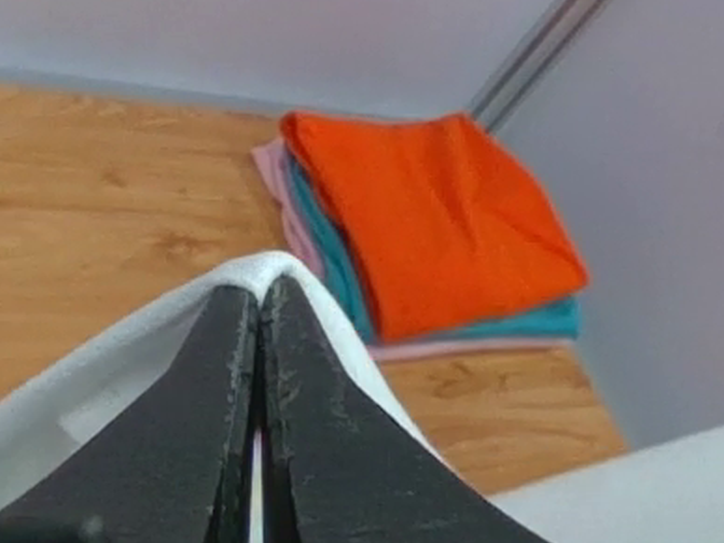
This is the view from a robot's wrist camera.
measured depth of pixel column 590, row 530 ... 373 millimeters
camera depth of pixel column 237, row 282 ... 141 millimeters
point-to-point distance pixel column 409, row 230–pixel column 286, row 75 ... 216 millimeters
